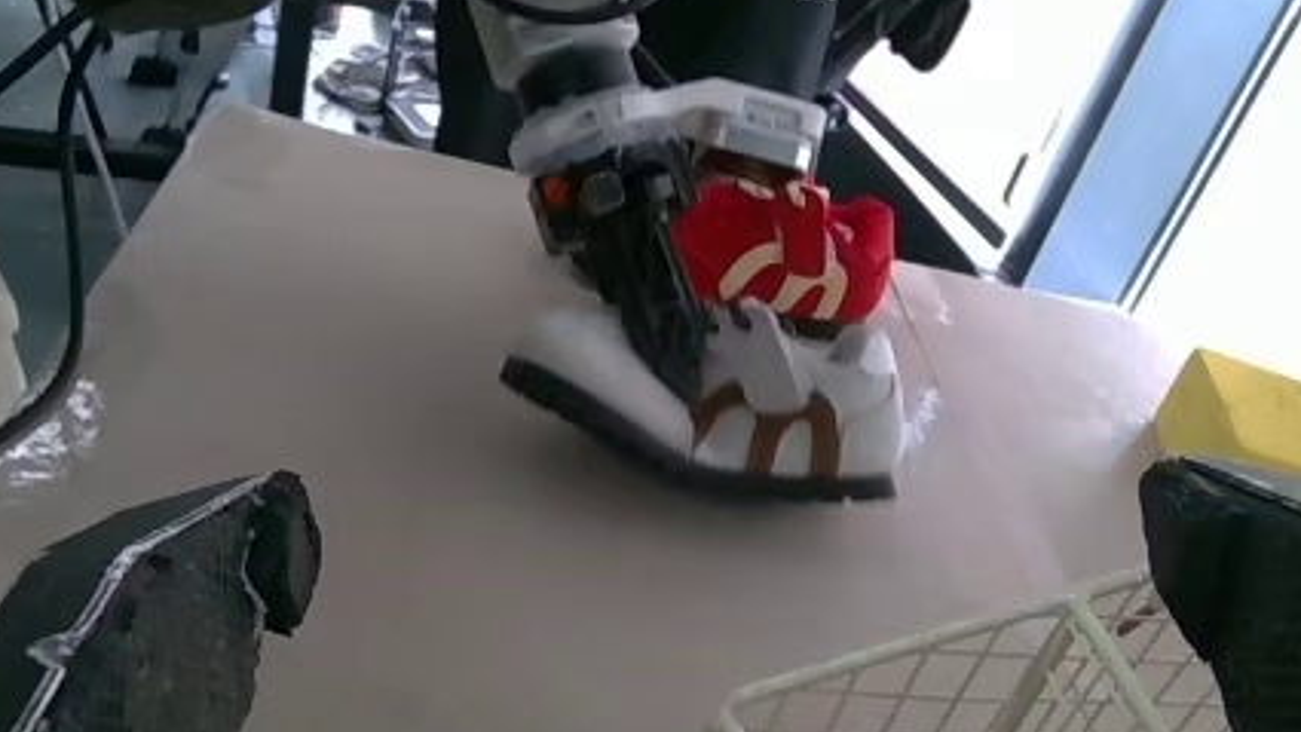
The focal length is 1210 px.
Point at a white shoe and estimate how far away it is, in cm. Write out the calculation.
Position in the image: (794, 421)
Endpoints: (514, 389), (900, 407)
Apparent size = √((900 − 514)² + (407 − 389)²) = 386 px
True size ≈ 15.0 cm
Depth = focal length × true size / apparent size = 1210 × 15.0 / 386 = 47.0 cm
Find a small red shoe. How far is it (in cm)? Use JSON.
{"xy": [788, 249], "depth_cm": 54.6}
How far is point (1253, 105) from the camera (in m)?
1.44
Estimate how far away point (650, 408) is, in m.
0.43
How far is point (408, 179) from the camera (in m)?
0.63
